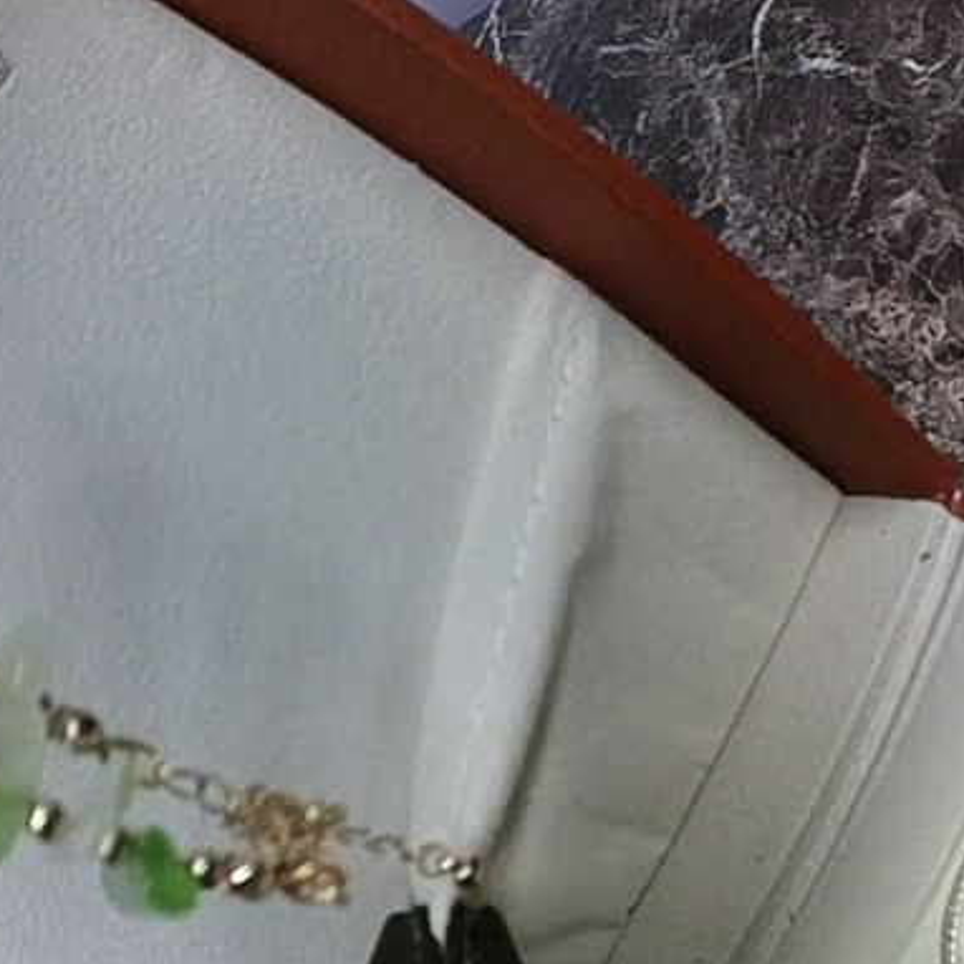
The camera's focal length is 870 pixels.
Need to know how long the cream strap is before moving on.
2.7 inches

What gripper opening do I need for the cream strap?
0.5 inches

